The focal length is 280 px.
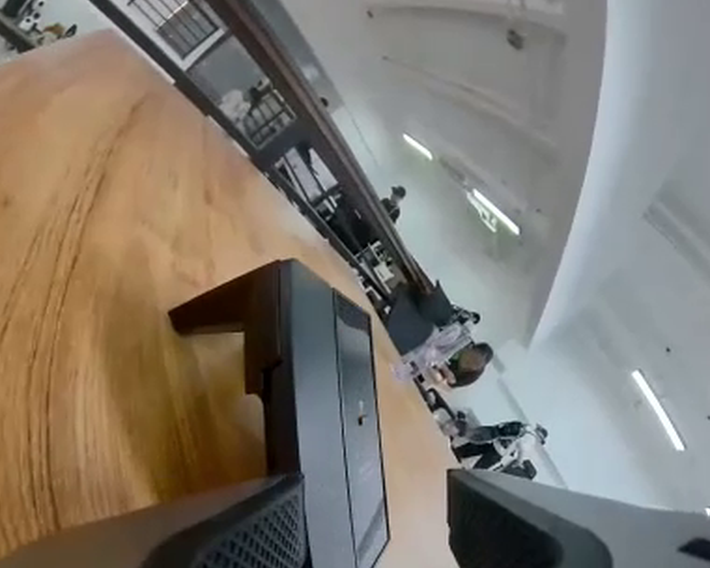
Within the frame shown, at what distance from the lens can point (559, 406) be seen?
3.61 m

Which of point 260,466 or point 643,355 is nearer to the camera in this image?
point 260,466

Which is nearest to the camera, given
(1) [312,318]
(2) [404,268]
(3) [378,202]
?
(1) [312,318]

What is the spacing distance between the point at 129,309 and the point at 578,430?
17.638ft

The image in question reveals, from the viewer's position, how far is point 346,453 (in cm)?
13.8

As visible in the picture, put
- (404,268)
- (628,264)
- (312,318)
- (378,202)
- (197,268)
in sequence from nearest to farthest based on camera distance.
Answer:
1. (312,318)
2. (197,268)
3. (378,202)
4. (404,268)
5. (628,264)

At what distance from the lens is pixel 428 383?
1708 mm

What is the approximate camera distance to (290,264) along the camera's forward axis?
0.14 metres

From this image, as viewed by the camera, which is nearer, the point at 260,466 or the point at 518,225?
the point at 260,466

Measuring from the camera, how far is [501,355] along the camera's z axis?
441.7 cm

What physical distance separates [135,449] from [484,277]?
18.215ft

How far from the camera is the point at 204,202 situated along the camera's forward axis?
323 mm

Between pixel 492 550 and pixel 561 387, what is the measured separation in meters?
5.23

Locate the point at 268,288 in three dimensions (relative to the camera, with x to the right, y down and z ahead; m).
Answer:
(-0.041, 0.002, 0.134)

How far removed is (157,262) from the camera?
19.2 centimetres

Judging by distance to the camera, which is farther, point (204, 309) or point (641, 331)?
point (641, 331)

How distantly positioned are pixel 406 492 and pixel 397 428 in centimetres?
12.5

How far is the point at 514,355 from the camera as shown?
14.132 ft

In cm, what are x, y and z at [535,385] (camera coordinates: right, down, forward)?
(302.7, 163.5, 394.4)

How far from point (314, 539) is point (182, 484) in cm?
6.7

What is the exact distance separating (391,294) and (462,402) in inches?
155.08

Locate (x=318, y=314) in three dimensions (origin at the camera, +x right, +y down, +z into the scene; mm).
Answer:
(-19, 16, 147)

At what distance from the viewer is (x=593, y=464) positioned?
9.701 ft
